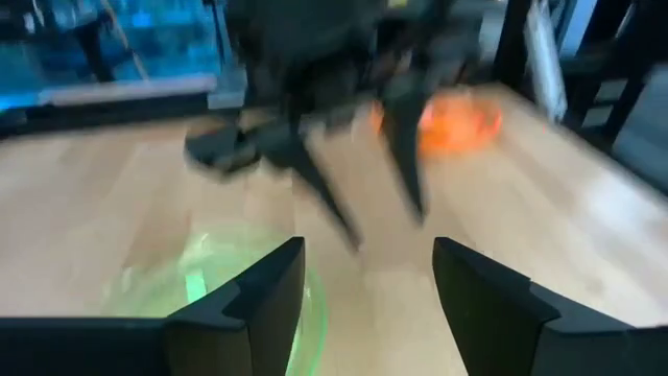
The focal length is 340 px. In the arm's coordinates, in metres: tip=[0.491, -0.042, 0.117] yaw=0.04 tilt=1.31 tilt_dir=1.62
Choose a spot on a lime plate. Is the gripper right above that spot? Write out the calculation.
Lime plate: at (188, 284)
Spot straight below the gripper: below the picture
Error right in the picture ~ -0.126 m
Error up in the picture ~ 0.087 m
Picture right, in the arm's axes = (cos(yaw), sin(yaw)) = (cos(0.04), sin(0.04)) = (0.999, 0.040)
Picture up, in the arm's axes = (-sin(yaw), cos(yaw)) = (-0.040, 0.999)
Move = error right * picture right + error up * picture up = -0.126 * (0.999, 0.040) + 0.087 * (-0.040, 0.999) = (-0.129, 0.082) m
Target = tip + move = (0.491, -0.042) + (-0.129, 0.082) = (0.362, 0.040) m
Distance to move = sqrt((-0.129)**2 + 0.082**2) = 0.153 m
Lined up (within 0.02 m)? 0.153 >= 0.02, so no
